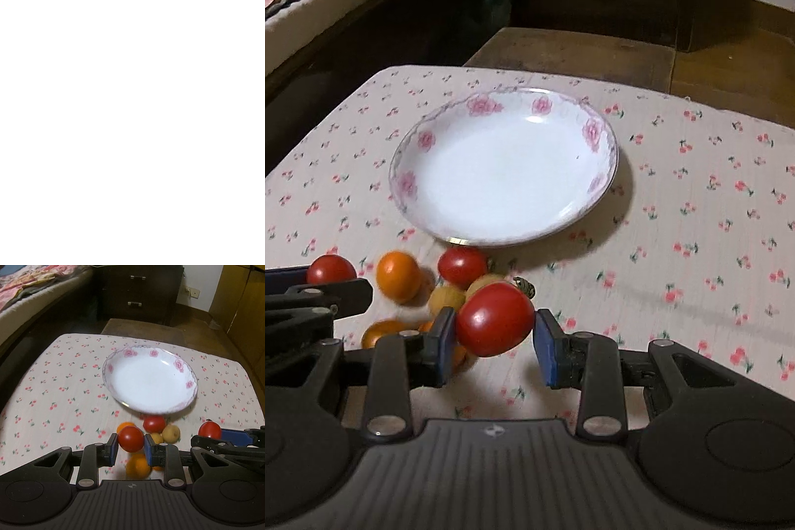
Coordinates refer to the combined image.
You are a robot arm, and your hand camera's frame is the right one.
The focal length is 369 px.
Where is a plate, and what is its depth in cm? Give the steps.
Location: (412, 155)
Edges: (389, 187), (619, 146)
Size in the image = √((619 - 389)² + (187 - 146)²) = 234 px
Real size ≈ 18.3 cm
Distance = focal length × real size / size in the image = 369 × 18.3 / 234 = 28.9 cm
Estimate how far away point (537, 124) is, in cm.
33.7
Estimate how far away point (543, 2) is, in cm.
92.5
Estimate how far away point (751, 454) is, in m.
0.041
